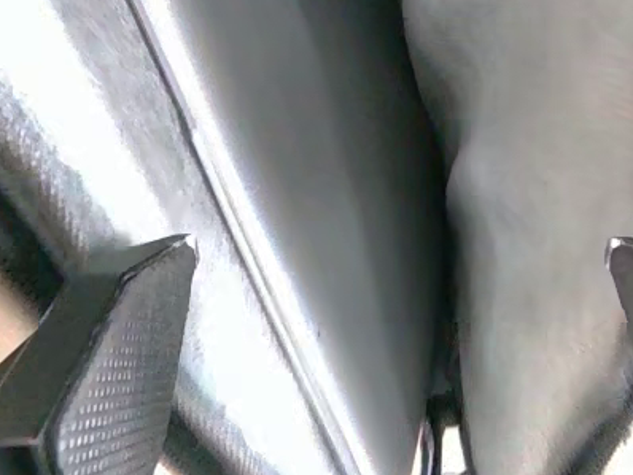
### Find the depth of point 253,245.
13.4 centimetres

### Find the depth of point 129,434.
7.7 centimetres

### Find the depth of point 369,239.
18.4 centimetres

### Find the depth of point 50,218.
8.6 centimetres

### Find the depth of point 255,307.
13.4 centimetres

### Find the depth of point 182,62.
11.4 centimetres

